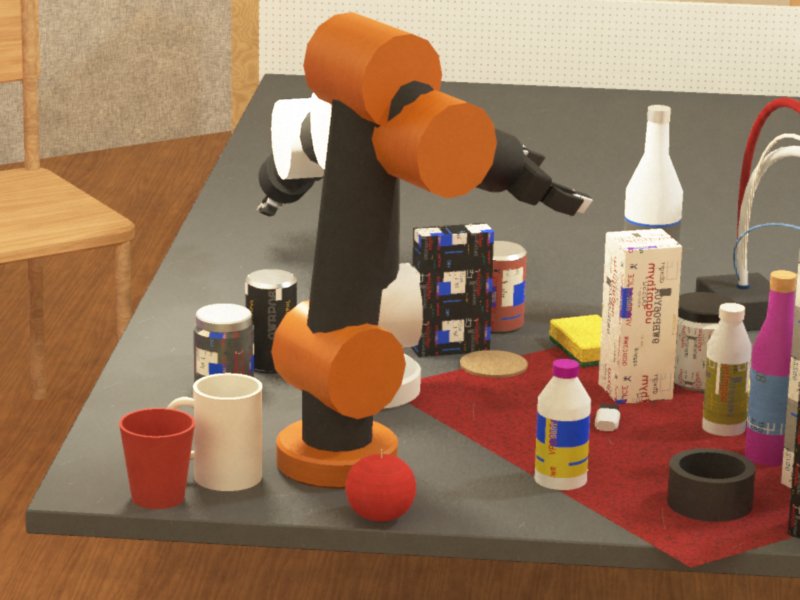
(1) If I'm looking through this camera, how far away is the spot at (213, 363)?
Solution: 3.19 metres
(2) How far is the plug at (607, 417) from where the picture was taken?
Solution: 3.12 metres
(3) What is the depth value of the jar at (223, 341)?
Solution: 3.18 metres
